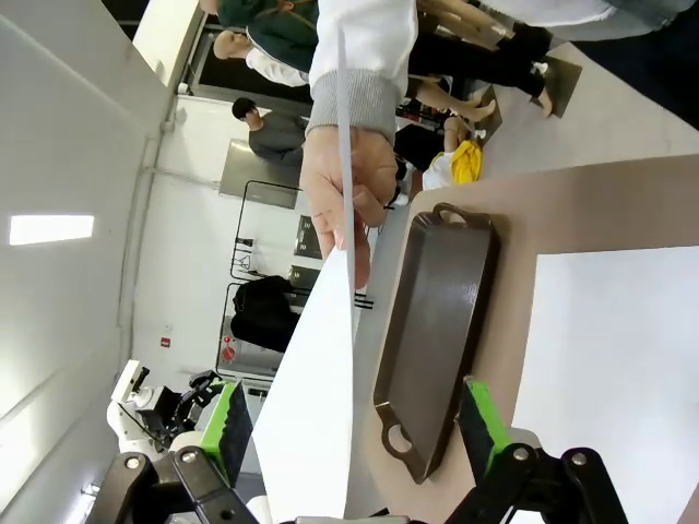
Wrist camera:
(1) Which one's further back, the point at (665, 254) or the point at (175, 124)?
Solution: the point at (175, 124)
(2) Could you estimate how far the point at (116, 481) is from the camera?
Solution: ~0.075 m
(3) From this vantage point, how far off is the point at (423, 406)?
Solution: ~0.596 m
